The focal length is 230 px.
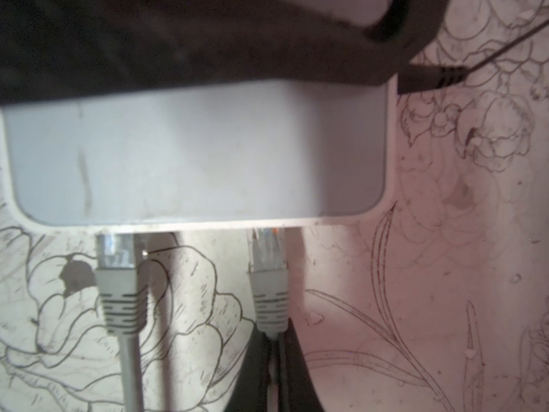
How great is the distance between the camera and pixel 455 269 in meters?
0.100

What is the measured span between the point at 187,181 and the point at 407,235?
8.7 centimetres

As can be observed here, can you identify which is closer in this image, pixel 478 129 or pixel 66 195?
pixel 66 195

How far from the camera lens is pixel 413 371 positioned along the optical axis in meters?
0.108

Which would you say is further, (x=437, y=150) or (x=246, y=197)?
(x=437, y=150)

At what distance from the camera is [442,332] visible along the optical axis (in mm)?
105

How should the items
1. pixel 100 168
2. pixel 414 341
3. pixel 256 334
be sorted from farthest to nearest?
pixel 414 341 → pixel 256 334 → pixel 100 168

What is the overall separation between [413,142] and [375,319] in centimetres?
7.1

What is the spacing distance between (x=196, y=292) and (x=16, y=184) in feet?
0.204

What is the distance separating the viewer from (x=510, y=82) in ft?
0.290

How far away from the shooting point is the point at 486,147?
9.2 centimetres

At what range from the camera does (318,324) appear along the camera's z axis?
100 mm

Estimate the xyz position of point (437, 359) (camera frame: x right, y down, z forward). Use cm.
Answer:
(7.4, 6.5, 10.8)

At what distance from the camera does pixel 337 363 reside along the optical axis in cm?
10.4

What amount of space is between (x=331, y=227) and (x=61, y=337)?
11.6cm

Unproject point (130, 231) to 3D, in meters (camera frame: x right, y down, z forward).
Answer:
(-0.040, 0.007, 0.064)

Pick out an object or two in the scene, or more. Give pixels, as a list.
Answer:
- grey plug [267, 256]
- switch [197, 153]

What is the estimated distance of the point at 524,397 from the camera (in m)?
0.115
